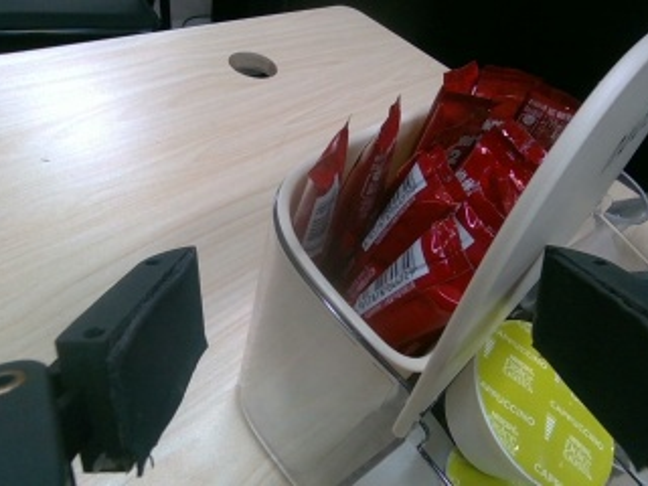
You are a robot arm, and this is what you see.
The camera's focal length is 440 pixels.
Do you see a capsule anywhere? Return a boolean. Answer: True
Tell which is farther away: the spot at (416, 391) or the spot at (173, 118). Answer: The spot at (173, 118)
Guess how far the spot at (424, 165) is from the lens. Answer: 5 in
